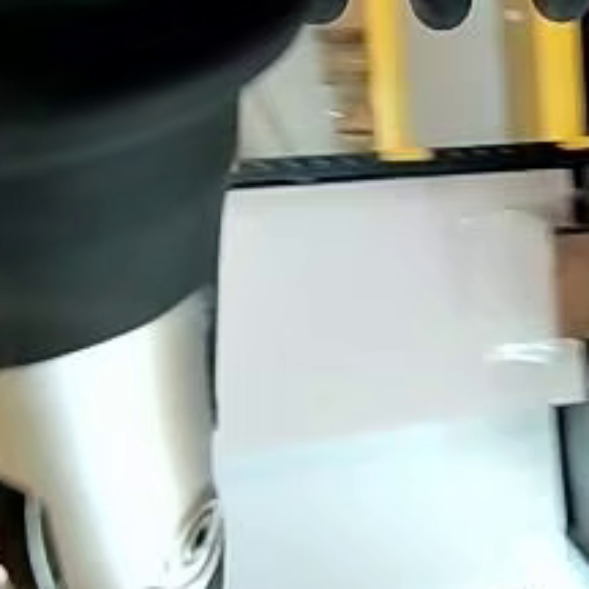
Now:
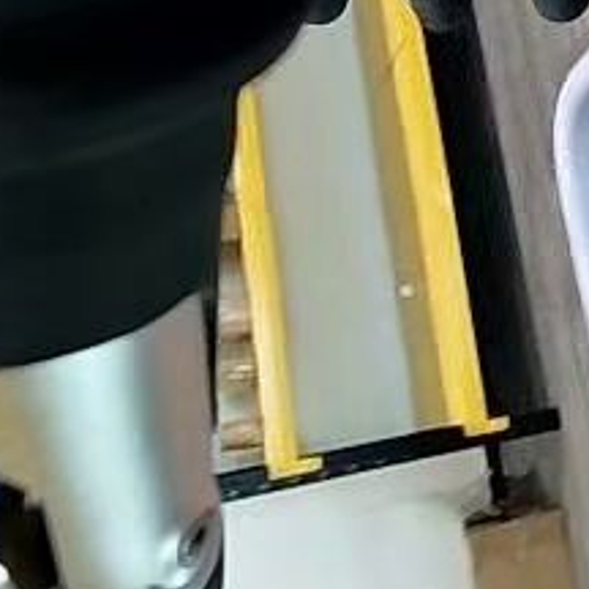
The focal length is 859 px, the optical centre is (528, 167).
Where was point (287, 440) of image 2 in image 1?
[395, 132]
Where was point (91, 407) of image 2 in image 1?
on the gripper
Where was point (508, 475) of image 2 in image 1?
out of view
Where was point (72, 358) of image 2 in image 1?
on the gripper
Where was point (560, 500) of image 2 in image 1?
out of view
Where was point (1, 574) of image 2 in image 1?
on the gripper
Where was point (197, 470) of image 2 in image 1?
on the gripper
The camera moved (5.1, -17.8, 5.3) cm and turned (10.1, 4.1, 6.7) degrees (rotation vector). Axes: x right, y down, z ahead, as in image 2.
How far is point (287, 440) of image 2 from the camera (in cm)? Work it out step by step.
Match in image 1: (395, 132)
Lens distortion: small
Corrected for the turn = (395, 132) rotated by (-10.1, -4.1, -6.7) degrees = (335, 304)
Parallax in y = 304 - 440 = -136 px
Pixels from centre = 304 - 167 = 137 px
Depth = (focal length * move down - pixels from centre * move ahead) / parallax = (859 * (-17.8) - 137 * 5.3) / (-136) = (-15290.2 - 726.1) / (-136) = -16016.3 / (-136) = 117.8 cm
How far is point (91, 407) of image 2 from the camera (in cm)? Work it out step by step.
Match in image 1: it moves with the camera, so can't triangulate
Depth: about 6.8 cm
